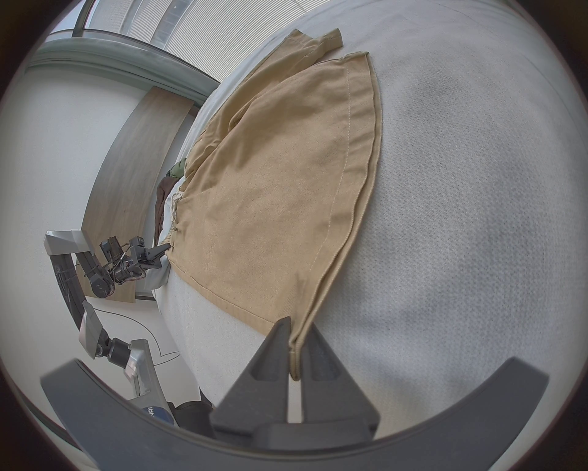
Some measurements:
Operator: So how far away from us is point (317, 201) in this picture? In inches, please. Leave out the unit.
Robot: 4.1
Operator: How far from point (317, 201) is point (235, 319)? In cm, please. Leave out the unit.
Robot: 13.2
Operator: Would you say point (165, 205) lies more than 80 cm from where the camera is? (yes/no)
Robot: no
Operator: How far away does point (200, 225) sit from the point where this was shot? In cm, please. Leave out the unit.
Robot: 22.7
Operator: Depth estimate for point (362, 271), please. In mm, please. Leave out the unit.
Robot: 75
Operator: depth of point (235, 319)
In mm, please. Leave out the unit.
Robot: 139
